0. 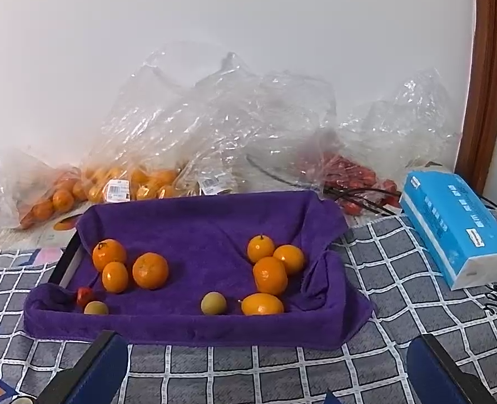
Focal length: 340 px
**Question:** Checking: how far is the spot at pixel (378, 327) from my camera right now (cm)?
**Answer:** About 30.2 cm.

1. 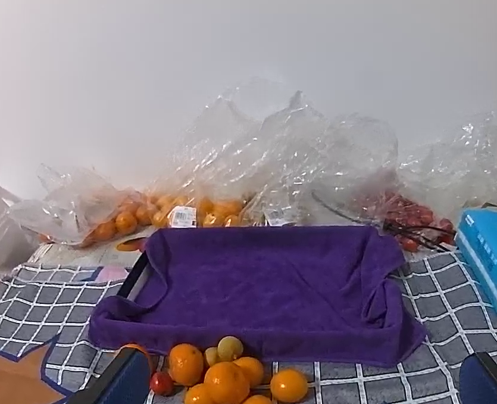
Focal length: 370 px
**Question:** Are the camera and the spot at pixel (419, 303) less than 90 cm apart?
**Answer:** Yes.

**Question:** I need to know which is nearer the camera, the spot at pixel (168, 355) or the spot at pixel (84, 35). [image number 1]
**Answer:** The spot at pixel (168, 355).

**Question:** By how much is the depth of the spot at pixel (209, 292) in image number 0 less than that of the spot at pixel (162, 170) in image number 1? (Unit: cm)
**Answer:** 25.0 cm.

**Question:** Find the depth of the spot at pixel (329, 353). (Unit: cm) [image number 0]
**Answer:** About 28.4 cm.

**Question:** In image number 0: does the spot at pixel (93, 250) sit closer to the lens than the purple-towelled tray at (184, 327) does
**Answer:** No.

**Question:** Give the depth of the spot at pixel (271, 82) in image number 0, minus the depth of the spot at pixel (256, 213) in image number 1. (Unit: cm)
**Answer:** -19.7 cm.

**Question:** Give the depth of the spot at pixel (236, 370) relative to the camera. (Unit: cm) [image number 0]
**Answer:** About 28.4 cm.

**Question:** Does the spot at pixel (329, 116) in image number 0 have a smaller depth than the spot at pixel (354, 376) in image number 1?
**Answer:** No.

